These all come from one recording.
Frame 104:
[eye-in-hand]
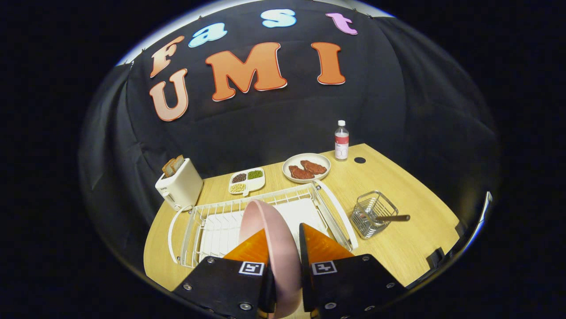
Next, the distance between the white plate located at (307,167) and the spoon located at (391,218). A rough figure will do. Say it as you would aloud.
sixteen inches
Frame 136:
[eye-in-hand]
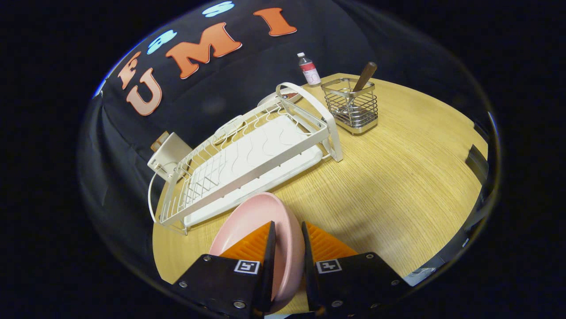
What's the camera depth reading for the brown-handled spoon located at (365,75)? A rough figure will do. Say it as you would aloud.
five inches
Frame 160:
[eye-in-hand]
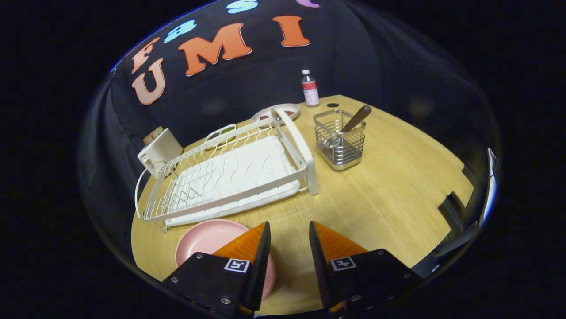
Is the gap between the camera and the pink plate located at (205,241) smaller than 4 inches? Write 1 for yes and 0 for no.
0
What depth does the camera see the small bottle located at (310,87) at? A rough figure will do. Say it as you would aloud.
nineteen inches
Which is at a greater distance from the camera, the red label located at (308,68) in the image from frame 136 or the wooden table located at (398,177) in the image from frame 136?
the red label
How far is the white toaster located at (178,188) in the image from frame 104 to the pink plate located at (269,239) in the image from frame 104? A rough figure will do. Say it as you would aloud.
nineteen inches
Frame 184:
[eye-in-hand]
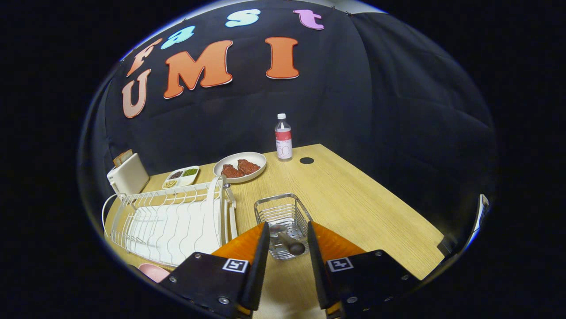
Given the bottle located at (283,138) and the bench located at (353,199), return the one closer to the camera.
the bench
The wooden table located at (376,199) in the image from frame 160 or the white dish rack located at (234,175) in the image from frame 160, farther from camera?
the white dish rack
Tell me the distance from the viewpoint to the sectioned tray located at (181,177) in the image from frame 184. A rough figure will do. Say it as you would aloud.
seventeen inches
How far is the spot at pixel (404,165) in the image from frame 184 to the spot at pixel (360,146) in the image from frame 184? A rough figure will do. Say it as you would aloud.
twelve inches
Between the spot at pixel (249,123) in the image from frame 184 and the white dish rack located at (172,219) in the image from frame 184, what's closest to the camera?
the white dish rack located at (172,219) in the image from frame 184
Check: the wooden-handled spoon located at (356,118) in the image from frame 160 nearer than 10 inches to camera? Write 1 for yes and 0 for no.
1
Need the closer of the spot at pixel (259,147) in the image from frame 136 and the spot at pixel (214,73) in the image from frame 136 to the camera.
the spot at pixel (259,147) in the image from frame 136
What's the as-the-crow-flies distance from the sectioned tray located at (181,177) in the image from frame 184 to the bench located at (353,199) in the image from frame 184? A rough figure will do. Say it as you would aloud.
twenty-three inches
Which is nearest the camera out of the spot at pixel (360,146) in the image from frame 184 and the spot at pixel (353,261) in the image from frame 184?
the spot at pixel (353,261) in the image from frame 184
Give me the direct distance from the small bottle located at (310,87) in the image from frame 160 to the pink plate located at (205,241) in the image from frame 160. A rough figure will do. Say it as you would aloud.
twenty-five inches
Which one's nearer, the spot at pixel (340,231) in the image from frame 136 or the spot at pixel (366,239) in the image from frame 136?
the spot at pixel (366,239) in the image from frame 136
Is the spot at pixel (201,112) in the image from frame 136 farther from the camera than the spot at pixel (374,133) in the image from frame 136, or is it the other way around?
the spot at pixel (201,112) in the image from frame 136
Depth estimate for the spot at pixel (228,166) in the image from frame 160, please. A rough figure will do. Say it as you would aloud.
fourteen inches
